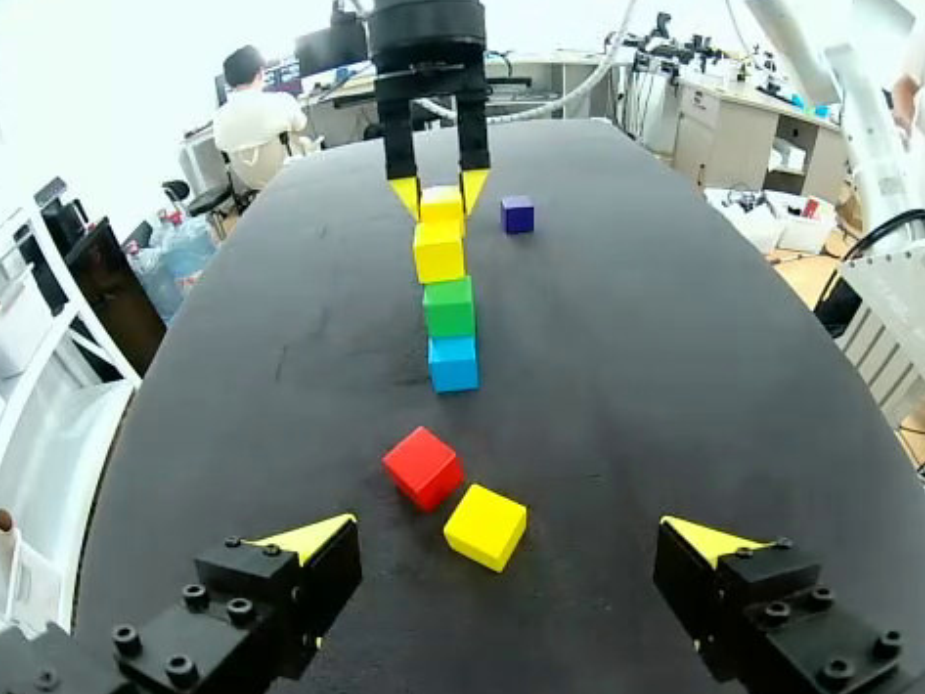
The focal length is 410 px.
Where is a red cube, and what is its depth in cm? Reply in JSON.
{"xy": [423, 466], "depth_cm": 21.5}
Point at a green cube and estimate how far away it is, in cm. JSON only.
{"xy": [450, 300], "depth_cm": 25.6}
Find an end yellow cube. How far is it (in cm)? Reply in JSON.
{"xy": [440, 202], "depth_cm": 27.6}
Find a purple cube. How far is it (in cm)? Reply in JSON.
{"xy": [515, 208], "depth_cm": 39.9}
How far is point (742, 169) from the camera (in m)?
1.69
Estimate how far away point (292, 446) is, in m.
0.26
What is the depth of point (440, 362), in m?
0.26
